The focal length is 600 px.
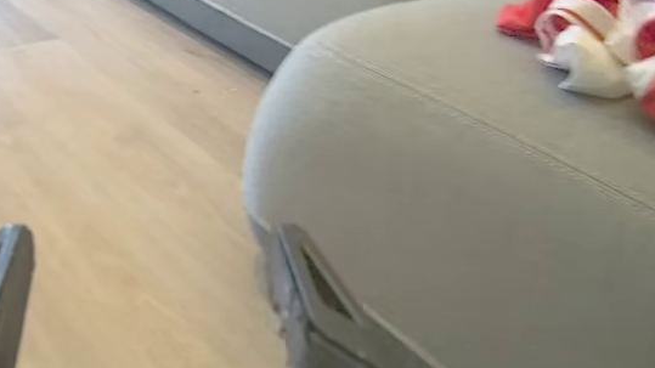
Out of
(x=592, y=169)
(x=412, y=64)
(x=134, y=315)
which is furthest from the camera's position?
(x=134, y=315)

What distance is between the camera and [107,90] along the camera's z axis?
1.089 meters

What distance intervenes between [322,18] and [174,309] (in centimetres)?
61.7

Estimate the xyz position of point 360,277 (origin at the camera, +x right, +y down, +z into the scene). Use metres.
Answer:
(0.029, 0.093, 0.629)

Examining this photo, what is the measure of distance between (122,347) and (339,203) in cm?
29.4

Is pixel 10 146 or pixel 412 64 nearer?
pixel 412 64

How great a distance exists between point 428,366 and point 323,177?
0.659ft

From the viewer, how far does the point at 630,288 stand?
1.578 ft

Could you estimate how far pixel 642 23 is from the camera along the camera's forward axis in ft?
1.747

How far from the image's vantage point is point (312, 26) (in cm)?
111.4

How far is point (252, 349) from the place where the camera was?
0.705 metres

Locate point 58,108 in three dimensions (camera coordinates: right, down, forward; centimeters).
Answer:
(-47.9, -13.7, 100.0)

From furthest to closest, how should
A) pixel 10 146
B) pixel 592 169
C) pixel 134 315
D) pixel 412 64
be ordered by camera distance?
1. pixel 10 146
2. pixel 134 315
3. pixel 412 64
4. pixel 592 169

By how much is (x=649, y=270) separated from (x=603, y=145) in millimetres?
94

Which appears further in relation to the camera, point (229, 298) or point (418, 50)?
point (229, 298)

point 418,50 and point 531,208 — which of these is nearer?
point 531,208

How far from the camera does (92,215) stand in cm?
80.3

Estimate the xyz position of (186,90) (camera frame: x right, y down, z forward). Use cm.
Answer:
(-27.7, -18.7, 115.9)

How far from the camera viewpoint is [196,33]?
4.532 feet

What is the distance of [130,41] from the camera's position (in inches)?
50.33

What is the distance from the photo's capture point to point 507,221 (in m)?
0.521

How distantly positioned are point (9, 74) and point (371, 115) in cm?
81.4

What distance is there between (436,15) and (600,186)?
251 millimetres
